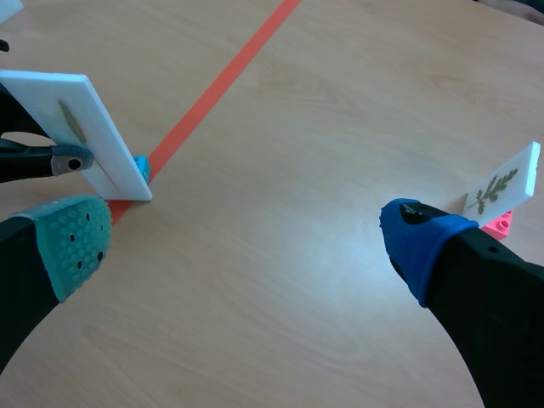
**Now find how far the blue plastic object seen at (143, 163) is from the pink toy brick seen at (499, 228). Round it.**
0.35 m

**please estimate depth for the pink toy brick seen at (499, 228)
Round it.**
0.31 m

